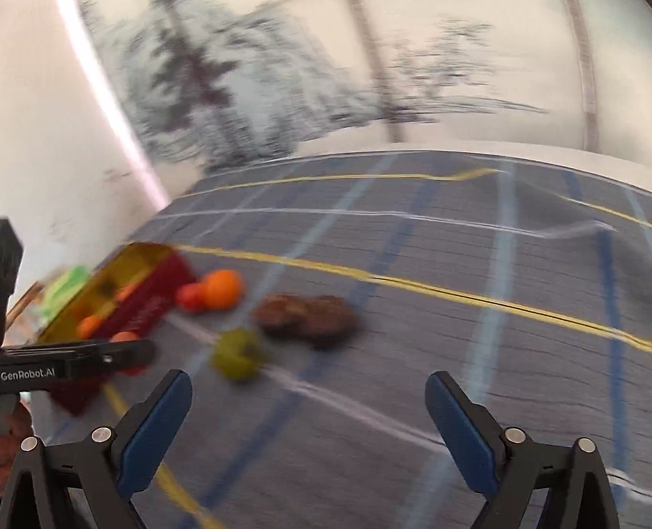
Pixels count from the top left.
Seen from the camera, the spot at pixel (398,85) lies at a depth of 586 mm.
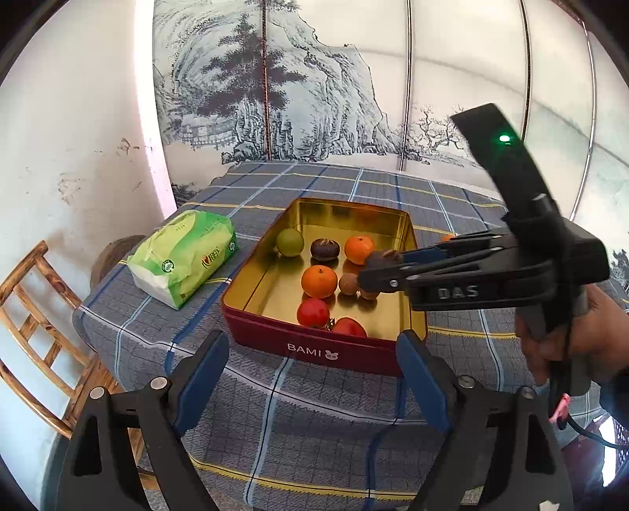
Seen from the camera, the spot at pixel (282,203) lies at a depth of 470 mm.
